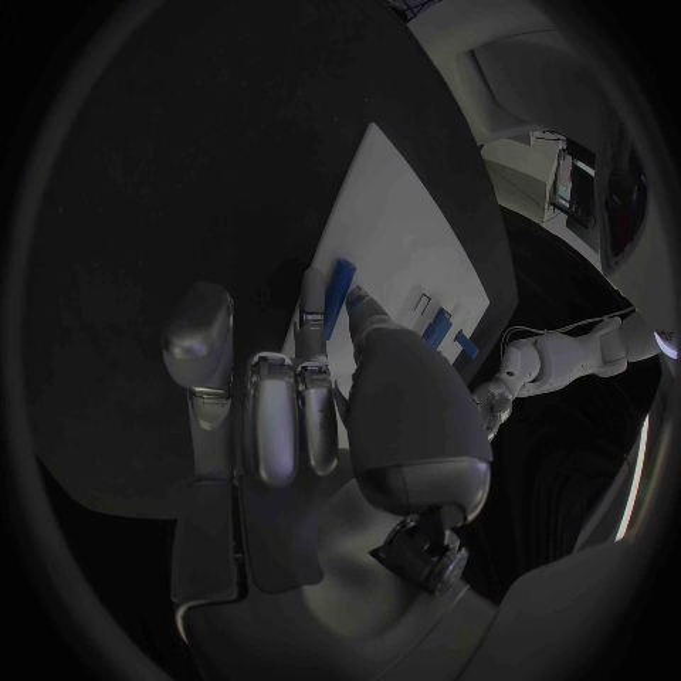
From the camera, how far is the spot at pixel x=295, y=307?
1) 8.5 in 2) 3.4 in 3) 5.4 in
3)
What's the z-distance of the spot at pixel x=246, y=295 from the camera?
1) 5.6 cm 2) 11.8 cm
2)
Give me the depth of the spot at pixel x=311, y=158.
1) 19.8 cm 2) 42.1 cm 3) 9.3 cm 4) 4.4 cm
3)
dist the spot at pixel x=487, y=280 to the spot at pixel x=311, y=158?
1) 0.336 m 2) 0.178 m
1)
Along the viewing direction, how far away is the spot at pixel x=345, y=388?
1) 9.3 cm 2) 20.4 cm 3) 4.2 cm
2)
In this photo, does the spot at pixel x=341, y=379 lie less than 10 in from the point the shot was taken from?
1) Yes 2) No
1)
